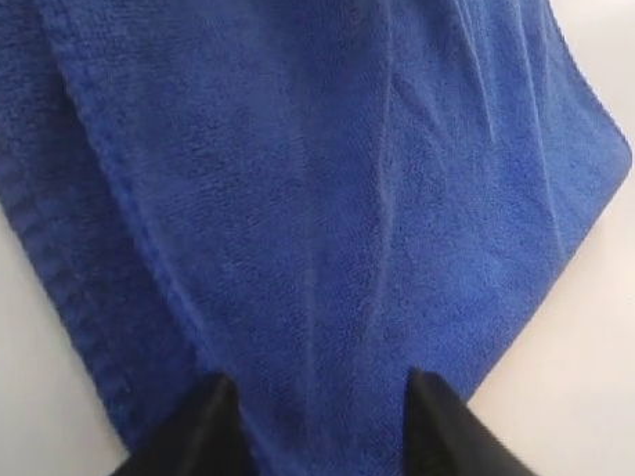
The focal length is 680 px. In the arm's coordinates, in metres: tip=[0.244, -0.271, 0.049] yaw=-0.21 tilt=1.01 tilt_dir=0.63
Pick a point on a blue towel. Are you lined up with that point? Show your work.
Blue towel: at (303, 168)
Where the gripper would land, going straight down: (192, 429)
Error right in the picture ≈ 0.020 m
Error up in the picture ≈ 0.064 m
Picture right, in the arm's axes = (cos(yaw), sin(yaw)) = (cos(-0.21), sin(-0.21)) = (0.978, -0.208)
Picture up, in the arm's axes = (-sin(yaw), cos(yaw)) = (0.208, 0.978)
Move = error right · picture right + error up · picture up = 0.020 · (0.978, -0.208) + 0.064 · (0.208, 0.978) = (0.033, 0.058) m
Target = tip + move = (0.244, -0.271) + (0.033, 0.058) = (0.277, -0.213) m
Length of the move = √(0.033² + 0.058²) = 0.067 m
Lined up (within 0.02 m)? 0.067 ≥ 0.02, so no
